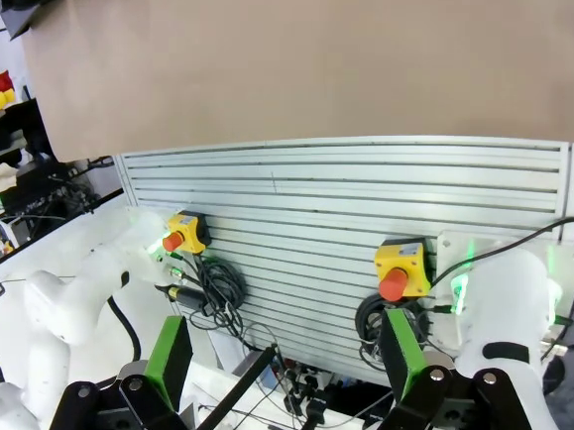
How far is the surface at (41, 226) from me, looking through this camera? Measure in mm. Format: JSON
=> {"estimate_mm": 2989}
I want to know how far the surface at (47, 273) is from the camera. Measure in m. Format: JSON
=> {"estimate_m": 0.679}
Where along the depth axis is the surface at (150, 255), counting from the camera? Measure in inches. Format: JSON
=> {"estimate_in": 32.7}
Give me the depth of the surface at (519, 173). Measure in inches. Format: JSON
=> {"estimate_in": 16.6}
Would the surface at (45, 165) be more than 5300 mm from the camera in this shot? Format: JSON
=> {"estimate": false}
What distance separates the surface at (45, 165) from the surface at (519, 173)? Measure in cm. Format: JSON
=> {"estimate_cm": 292.6}
